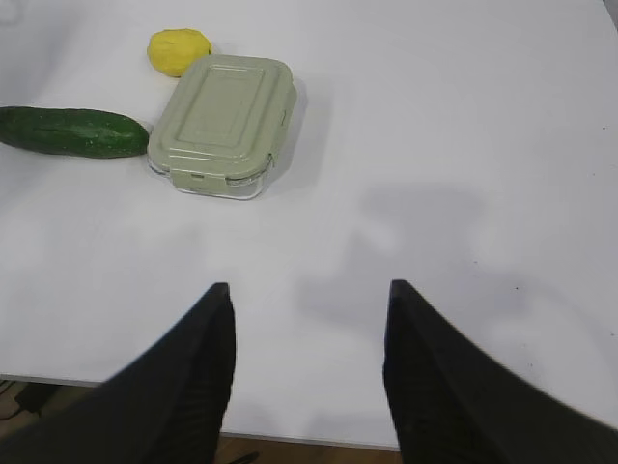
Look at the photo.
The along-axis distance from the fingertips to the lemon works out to 42.6 cm.
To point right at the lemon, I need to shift 12.5 cm to the left and 2.2 cm up.
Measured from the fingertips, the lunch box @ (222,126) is 30.8 cm away.
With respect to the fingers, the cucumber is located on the left.
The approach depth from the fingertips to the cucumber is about 33.3 cm.
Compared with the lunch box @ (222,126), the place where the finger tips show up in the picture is lower.
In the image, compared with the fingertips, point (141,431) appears lower.
